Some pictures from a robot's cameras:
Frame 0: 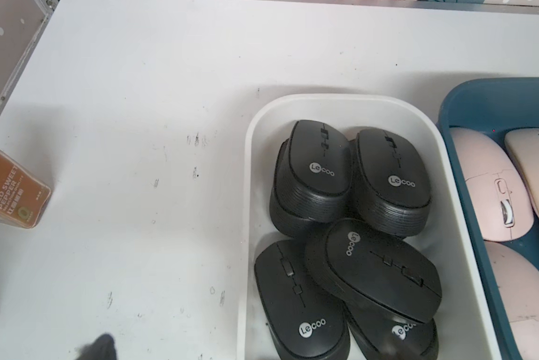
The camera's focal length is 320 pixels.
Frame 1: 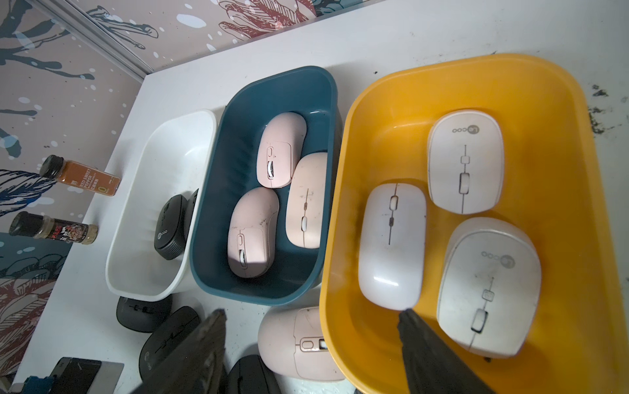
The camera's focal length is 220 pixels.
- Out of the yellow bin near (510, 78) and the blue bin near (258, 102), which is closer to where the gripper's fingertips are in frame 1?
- The yellow bin
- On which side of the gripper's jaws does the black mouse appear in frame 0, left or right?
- Right
